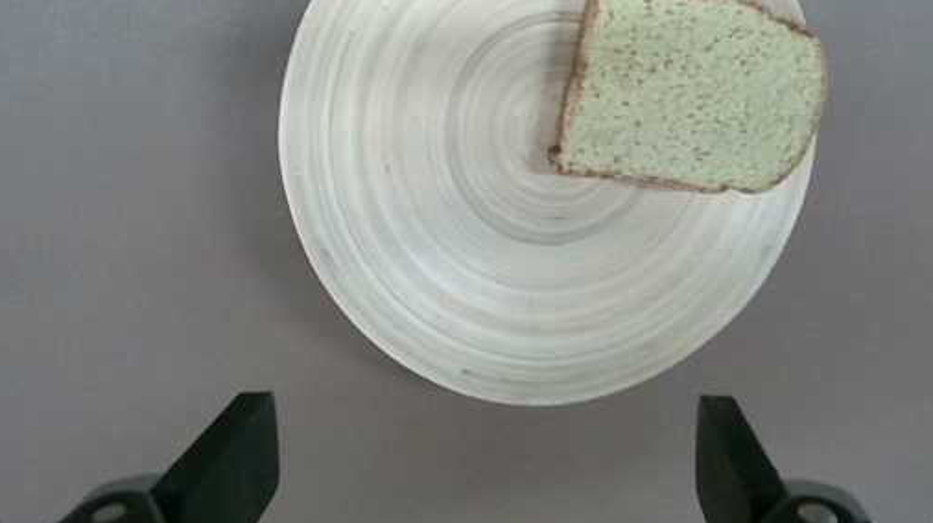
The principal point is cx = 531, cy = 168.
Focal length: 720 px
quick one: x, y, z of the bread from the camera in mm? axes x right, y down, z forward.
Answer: [92, -45, 398]
